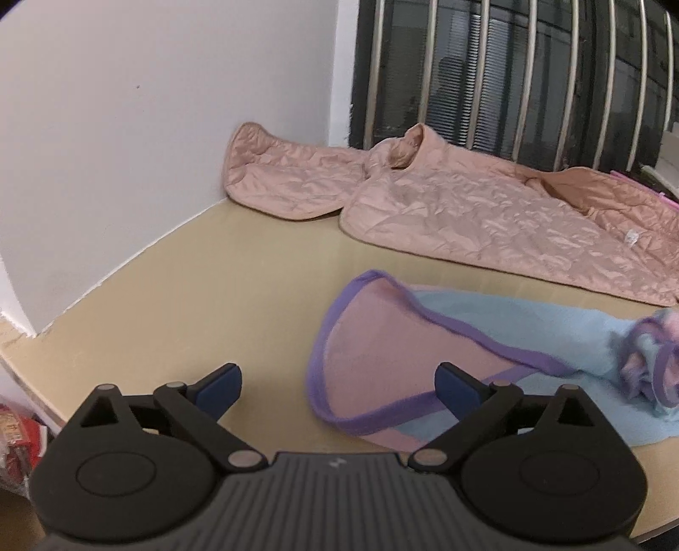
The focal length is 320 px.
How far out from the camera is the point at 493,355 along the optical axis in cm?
19.2

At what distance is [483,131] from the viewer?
2.391ft

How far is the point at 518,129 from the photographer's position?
2.148 ft

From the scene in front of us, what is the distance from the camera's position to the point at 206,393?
10.3 cm

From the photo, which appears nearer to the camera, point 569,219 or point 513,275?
point 513,275

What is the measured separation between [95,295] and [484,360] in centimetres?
30.7

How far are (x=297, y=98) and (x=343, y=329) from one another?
576 mm

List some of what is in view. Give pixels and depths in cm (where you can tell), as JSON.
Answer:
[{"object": "beige table", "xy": [212, 275], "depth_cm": 25.5}, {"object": "small fleece garment", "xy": [381, 338], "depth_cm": 20.2}, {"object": "barred window", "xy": [508, 77]}, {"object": "pink quilted jacket", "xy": [466, 203], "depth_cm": 44.6}]

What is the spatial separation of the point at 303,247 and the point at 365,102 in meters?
0.694

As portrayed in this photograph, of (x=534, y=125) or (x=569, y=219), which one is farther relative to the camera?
(x=534, y=125)

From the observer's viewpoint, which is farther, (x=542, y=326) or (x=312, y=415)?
(x=542, y=326)

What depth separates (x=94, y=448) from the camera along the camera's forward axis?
4.8 centimetres

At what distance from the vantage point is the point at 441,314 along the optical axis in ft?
0.736

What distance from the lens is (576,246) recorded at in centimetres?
36.9

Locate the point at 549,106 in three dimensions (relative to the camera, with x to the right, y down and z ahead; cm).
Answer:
(57.9, -50.7, 62.9)

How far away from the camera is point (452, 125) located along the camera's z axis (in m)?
0.733

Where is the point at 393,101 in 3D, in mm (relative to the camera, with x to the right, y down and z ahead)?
(147, -518, 763)

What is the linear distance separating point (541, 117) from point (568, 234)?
49.9 centimetres
